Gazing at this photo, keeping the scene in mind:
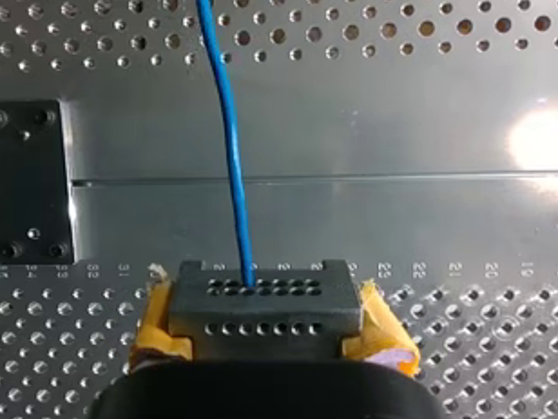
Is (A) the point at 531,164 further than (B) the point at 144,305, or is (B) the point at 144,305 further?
(B) the point at 144,305

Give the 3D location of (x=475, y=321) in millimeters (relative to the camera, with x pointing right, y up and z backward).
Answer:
(116, -66, -327)

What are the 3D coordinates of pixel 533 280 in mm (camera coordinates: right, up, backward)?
(146, -41, -321)

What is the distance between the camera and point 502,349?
1.078 ft

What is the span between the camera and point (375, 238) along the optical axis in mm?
323

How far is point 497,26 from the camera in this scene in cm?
30.2

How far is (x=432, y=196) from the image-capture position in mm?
317

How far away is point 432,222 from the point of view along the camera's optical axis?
1.048 ft

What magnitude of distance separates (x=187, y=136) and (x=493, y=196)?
17.8 centimetres

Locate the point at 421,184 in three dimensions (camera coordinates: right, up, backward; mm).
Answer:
(81, 14, -316)

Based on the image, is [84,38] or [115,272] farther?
[115,272]

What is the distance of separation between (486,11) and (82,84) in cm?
22.8

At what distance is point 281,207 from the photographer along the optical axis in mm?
323

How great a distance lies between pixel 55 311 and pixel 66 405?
65mm

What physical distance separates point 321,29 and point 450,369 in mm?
213

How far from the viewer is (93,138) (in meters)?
0.324

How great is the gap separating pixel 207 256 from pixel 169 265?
2.5 centimetres

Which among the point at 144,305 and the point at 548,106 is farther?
the point at 144,305

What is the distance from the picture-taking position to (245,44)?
311mm

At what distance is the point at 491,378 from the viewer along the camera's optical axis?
0.332 metres

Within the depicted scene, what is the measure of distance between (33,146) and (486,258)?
0.274 metres
